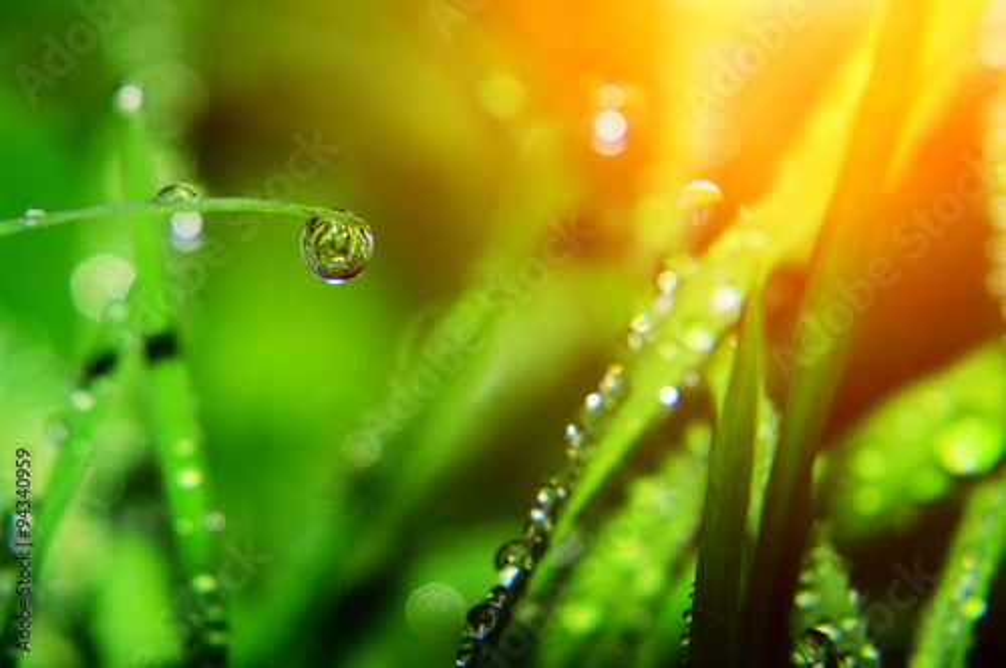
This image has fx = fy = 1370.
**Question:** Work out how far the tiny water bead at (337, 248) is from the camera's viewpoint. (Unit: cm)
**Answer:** Along the camera's viewing axis, the tiny water bead at (337, 248) is 5.1 cm out.

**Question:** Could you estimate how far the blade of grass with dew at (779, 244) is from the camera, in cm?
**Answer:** The camera sees the blade of grass with dew at (779, 244) at a depth of 5.4 cm.

